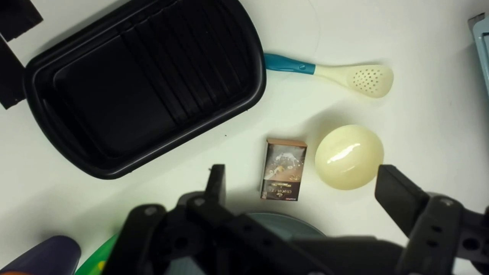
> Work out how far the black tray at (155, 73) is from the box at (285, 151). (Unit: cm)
They're about 17.8 centimeters apart.
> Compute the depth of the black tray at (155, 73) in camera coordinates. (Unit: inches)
That's 12.8 inches.
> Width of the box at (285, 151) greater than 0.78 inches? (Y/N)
Y
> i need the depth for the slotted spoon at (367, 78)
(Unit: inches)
It's about 12.9 inches away.
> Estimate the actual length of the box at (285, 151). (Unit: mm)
Somewhere around 76 millimeters.
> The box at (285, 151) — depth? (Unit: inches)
Depth: 13.2 inches.
